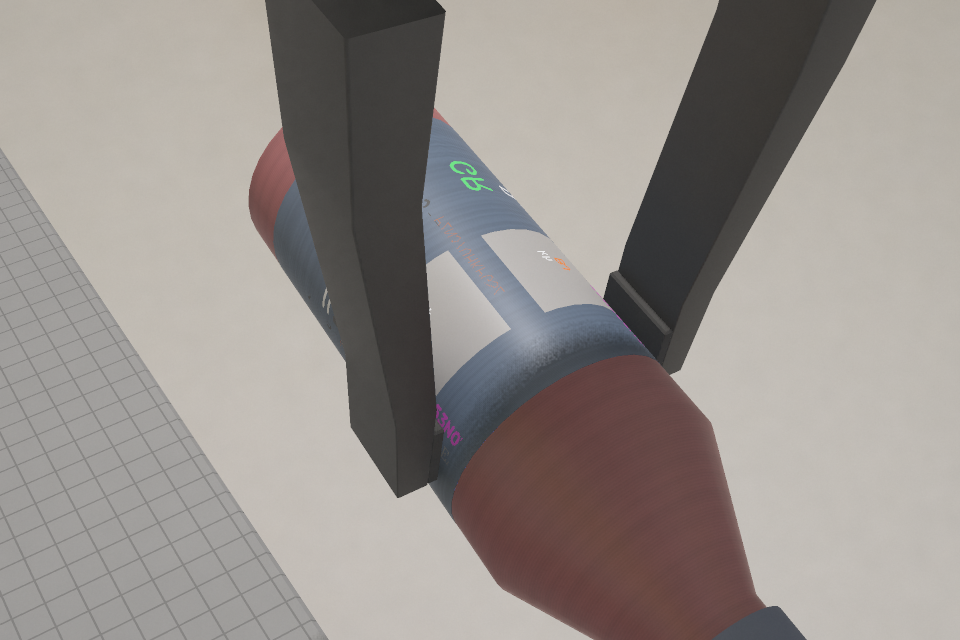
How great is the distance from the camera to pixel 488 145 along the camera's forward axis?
2429 millimetres

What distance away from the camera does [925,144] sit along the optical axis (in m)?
2.411

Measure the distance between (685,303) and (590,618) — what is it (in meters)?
0.072

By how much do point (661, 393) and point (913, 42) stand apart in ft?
8.976

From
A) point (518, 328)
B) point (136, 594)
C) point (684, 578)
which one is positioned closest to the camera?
point (684, 578)

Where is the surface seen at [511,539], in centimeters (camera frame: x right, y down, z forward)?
(0.6, 4.4, 24.2)

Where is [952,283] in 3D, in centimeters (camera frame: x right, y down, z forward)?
(81.8, -6.3, 207.8)

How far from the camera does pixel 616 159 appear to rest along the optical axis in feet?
7.823

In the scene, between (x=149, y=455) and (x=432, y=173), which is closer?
(x=432, y=173)

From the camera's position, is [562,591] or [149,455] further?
[149,455]

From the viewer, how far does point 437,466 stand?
0.841 feet

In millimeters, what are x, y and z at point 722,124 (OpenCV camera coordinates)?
(49, -40, 244)

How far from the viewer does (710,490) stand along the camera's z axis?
24.3 centimetres

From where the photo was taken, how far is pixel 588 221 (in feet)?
7.311

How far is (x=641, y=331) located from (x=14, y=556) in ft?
0.988

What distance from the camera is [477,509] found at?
0.818 feet

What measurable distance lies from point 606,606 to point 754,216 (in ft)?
0.286

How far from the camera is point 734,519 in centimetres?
24.8

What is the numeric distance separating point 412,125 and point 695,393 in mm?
1747

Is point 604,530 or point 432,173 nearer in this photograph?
point 604,530

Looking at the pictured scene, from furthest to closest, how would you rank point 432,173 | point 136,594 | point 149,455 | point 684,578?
point 149,455 → point 136,594 → point 432,173 → point 684,578

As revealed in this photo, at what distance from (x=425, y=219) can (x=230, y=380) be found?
1.691m

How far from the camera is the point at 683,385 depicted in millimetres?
1895
